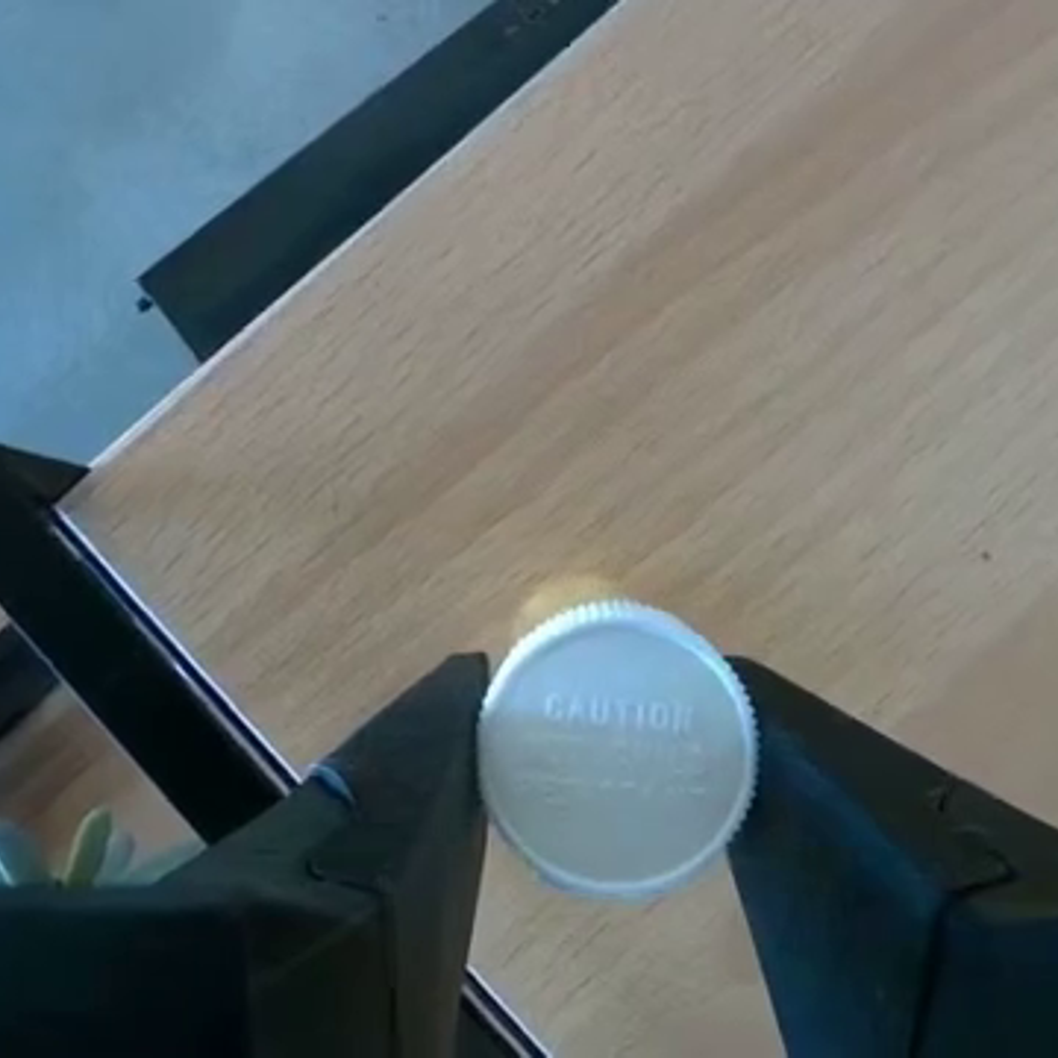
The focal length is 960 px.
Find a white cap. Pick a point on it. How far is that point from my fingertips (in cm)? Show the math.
Where the fingertips would meet: at (618, 703), depth: about 11.0 cm
White cap: at (618, 733), depth: about 8.8 cm
Forward = object depth - fingertip depth = 8.8 - 11.0 = -2.2 cm
Right of the fingertips: about -0.2 cm
Down from the fingertips: about -0.1 cm
Straight-line distance = sqrt(forward^2 + right^2 + down^2) = sqrt((-2.2)^2 + (-0.2)^2 + (-0.1)^2) = 2.2 cm
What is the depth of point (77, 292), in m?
1.007
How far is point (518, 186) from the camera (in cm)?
15.1
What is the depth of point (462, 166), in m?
0.152
